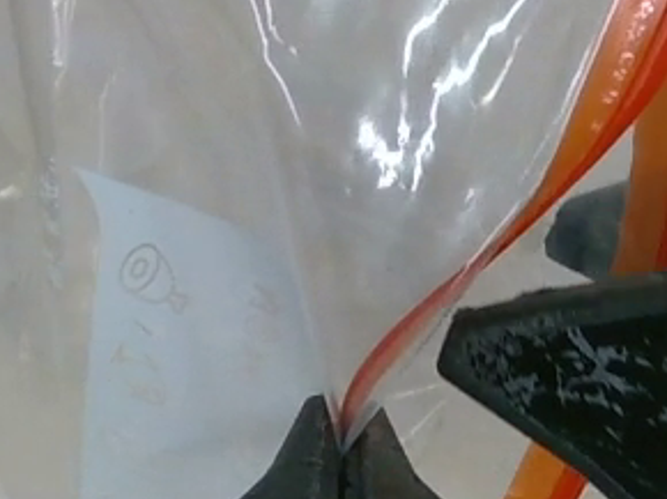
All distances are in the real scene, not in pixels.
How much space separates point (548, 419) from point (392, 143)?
0.236 m

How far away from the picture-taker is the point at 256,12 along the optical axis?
36.0cm

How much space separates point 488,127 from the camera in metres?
0.348

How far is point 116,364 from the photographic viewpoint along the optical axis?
1.091ft

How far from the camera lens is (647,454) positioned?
0.395 ft

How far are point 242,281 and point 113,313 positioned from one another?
1.95 inches

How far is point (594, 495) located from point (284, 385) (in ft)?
0.417

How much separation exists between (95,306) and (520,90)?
0.179 m

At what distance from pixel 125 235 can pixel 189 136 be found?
0.149ft

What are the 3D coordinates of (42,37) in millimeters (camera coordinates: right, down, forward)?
(-112, -81, 352)

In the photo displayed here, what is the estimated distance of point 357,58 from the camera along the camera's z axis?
14.16 inches

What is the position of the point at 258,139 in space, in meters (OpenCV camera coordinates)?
(-0.029, -0.042, 0.351)

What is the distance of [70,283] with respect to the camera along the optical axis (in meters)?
0.336

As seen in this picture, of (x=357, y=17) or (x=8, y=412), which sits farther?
(x=357, y=17)

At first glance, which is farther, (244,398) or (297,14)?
(297,14)

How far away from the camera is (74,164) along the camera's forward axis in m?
0.344

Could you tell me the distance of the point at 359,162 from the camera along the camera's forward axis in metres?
0.353

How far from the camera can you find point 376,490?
102mm

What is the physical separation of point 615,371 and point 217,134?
0.253m

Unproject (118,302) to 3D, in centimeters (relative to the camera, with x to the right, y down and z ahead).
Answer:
(-8.0, 2.0, 33.7)
